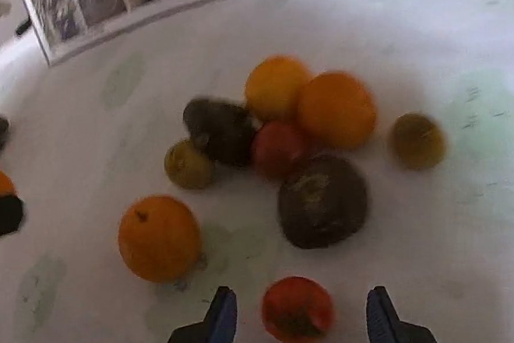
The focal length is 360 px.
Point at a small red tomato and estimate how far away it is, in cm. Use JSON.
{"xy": [296, 310], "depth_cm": 12.0}
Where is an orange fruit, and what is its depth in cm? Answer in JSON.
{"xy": [157, 233], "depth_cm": 14.2}
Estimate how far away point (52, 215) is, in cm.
20.6
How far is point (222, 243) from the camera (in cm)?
16.5
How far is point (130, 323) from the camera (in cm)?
15.3
